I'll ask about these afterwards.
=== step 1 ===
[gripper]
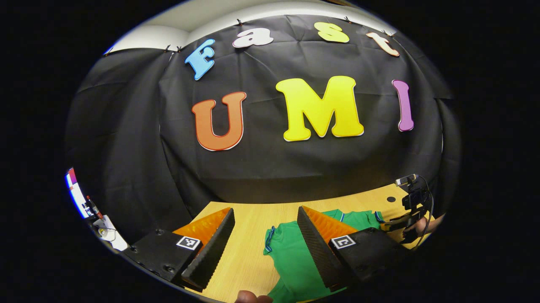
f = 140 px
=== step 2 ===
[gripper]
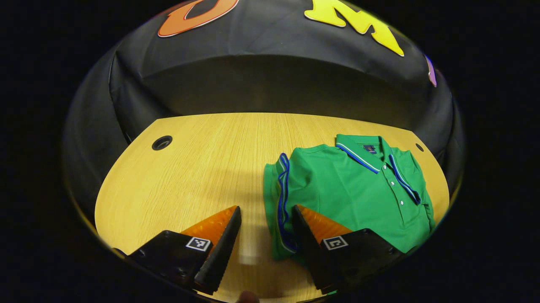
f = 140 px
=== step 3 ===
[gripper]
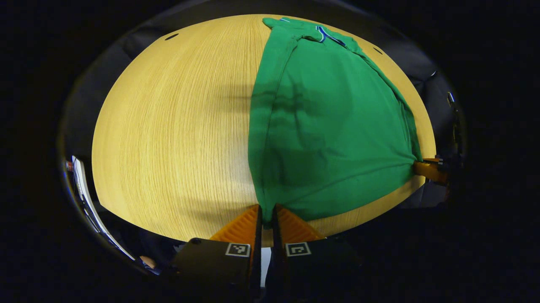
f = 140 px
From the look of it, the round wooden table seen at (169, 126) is 0.140 meters from the camera.
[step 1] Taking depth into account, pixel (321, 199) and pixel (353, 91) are 0.585 meters apart.
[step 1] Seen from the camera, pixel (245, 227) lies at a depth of 0.481 meters.
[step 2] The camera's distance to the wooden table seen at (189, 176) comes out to 0.178 meters.
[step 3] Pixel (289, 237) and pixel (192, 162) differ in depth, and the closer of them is pixel (289, 237).
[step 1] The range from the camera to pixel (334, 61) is 0.391 meters.
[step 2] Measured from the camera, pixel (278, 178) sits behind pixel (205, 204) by 0.034 meters.
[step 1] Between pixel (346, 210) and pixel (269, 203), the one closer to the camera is pixel (346, 210).
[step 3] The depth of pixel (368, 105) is 0.160 meters.
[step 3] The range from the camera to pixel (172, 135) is 0.139 meters.
